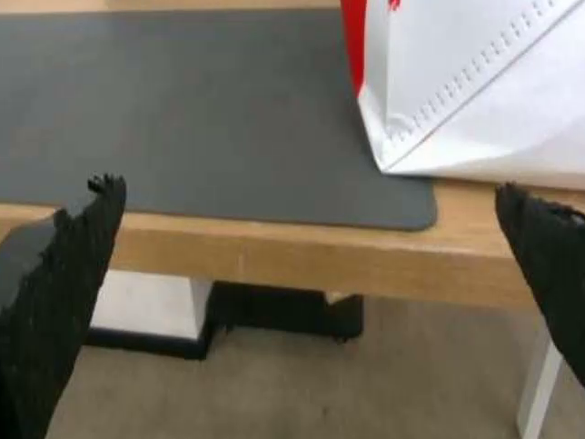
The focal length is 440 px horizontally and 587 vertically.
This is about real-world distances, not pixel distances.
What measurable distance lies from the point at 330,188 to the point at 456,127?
0.069m

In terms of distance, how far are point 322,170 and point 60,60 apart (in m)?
0.323

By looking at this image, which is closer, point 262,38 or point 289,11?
point 262,38

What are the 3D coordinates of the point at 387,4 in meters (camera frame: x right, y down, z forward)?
(0.048, -0.081, 0.221)

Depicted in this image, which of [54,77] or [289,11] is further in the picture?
[289,11]

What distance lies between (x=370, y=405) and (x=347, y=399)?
0.062 meters

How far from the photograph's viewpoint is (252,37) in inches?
18.38

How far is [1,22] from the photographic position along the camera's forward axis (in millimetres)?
567

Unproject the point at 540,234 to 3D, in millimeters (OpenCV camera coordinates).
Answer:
(59, 2, 107)

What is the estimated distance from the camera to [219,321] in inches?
55.17

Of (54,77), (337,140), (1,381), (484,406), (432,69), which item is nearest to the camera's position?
(1,381)

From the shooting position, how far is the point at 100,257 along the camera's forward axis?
10.7cm

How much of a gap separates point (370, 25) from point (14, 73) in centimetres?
35.5

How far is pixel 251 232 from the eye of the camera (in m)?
0.223

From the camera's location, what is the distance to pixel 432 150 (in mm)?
233

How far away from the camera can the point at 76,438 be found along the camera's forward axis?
1.148m

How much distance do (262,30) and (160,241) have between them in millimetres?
313

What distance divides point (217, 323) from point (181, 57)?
105.3cm

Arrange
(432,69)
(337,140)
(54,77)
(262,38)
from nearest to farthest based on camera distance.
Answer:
1. (432,69)
2. (337,140)
3. (54,77)
4. (262,38)

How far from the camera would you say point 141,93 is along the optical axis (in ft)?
1.179

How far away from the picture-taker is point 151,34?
0.493 m

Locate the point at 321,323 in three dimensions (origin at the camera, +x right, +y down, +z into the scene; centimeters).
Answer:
(8.7, 23.8, 138.0)

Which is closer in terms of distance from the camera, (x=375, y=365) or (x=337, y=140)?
(x=337, y=140)
